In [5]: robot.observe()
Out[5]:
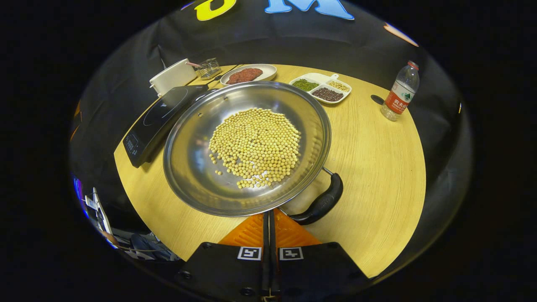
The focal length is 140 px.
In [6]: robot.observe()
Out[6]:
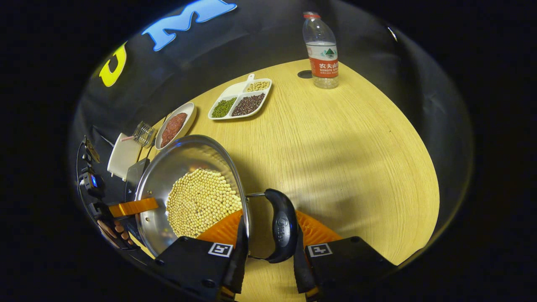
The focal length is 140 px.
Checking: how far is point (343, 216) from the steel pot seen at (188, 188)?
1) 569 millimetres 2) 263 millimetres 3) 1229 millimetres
2
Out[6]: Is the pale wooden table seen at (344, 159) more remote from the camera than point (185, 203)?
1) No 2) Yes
1
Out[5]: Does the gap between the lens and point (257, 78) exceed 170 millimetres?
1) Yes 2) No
1
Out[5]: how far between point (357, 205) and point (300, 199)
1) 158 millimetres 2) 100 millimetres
2
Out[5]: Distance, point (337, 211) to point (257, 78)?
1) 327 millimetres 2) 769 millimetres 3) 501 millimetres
3
